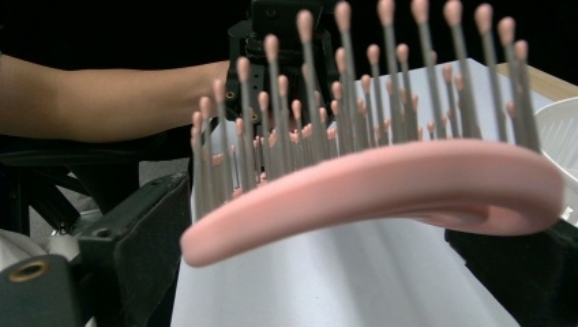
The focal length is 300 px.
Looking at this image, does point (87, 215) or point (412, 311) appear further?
point (87, 215)

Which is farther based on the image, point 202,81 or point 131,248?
point 202,81

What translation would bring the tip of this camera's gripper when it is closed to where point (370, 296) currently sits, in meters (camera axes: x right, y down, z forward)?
(0.056, 0.099, 0.122)

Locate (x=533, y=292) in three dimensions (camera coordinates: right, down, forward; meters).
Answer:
(0.057, 0.030, 0.068)

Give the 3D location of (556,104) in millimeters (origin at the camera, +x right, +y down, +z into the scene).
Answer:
(209, -46, 229)

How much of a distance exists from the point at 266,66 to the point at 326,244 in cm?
16.8

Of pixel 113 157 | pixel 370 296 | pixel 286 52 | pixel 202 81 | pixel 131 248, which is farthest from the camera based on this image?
pixel 113 157

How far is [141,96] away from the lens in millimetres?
336

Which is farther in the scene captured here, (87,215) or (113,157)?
(87,215)

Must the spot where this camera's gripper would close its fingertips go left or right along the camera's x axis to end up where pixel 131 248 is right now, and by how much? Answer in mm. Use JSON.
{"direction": "left", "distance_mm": 42}

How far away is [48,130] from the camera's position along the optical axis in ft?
1.132

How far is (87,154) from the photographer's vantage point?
15.12 inches

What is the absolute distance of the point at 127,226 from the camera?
0.064 metres

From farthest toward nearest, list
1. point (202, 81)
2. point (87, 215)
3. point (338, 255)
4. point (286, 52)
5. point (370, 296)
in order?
point (87, 215)
point (202, 81)
point (338, 255)
point (370, 296)
point (286, 52)

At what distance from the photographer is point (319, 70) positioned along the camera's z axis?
0.675 feet

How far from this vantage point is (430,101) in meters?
0.444

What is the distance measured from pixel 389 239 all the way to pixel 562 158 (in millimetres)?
168

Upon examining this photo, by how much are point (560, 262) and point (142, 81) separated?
371 mm

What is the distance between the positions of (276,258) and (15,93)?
1.060ft

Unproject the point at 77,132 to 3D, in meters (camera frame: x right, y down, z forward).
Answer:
(-0.256, -0.037, 0.356)

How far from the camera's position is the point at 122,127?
1.164 feet

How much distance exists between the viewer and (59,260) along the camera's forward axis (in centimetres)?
5.9

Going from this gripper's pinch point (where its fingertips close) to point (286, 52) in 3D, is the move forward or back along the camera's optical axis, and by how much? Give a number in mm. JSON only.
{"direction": "forward", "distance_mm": 93}

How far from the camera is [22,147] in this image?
39.8cm

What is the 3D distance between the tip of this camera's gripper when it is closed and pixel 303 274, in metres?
0.171

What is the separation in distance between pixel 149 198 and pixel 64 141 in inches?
16.27
